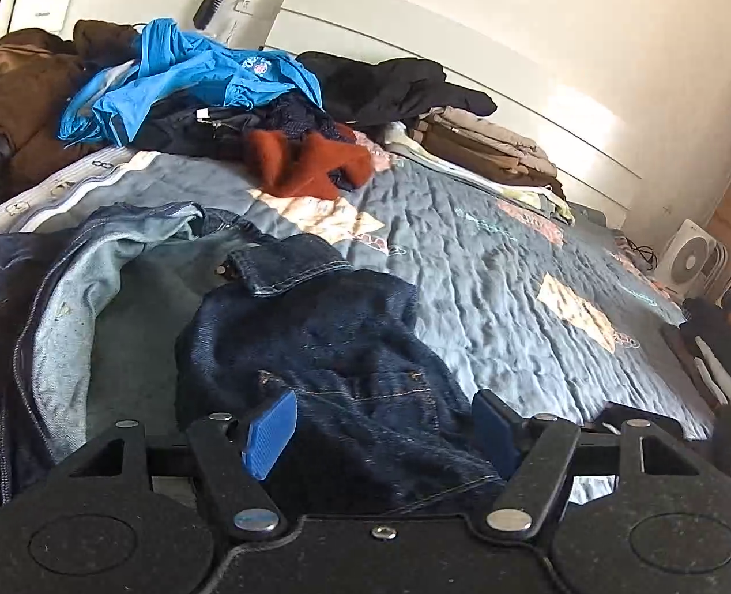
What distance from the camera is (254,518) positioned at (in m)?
0.062

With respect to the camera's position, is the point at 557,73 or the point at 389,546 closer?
the point at 389,546

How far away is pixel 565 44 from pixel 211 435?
6.089 ft

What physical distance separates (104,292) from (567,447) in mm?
343

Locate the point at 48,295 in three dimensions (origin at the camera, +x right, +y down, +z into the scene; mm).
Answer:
(-215, -1, 237)

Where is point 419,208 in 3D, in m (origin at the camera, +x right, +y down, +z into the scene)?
(0.110, -0.182, 0.880)

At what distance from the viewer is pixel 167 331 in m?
0.333

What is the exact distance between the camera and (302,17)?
52.59 inches

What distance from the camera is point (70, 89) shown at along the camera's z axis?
2.137 feet

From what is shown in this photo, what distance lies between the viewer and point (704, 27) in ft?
4.108

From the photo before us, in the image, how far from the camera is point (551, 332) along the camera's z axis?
2.112 feet

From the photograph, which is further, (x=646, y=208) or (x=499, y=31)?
(x=646, y=208)

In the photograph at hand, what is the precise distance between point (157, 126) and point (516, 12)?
4.614ft

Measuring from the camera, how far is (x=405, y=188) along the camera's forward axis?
0.949 meters

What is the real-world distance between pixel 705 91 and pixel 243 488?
2.321 metres

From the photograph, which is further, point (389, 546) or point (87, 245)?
point (87, 245)

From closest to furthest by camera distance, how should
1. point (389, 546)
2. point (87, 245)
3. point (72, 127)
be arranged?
point (389, 546) → point (87, 245) → point (72, 127)

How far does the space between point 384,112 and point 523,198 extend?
504mm

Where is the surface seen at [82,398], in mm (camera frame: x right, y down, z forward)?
(-183, 65, 232)

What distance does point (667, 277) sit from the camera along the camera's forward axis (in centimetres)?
154.3

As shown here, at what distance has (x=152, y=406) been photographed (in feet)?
0.897

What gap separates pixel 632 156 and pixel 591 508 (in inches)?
77.98

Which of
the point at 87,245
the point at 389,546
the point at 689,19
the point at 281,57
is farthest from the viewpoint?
the point at 689,19
